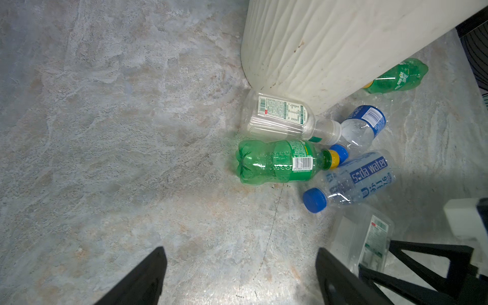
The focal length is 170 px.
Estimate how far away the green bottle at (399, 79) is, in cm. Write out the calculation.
Actual size ≈ 10.3 cm
Edge pixels: (380, 92), (424, 64)
Size in pixels = √((424 - 380)² + (92 - 64)²) = 52 px
Distance = focal length · actual size / size in pixels = 170 · 10.3 / 52 = 33.7 cm
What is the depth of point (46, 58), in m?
0.247
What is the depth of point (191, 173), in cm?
25.5
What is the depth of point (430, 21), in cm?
14.2
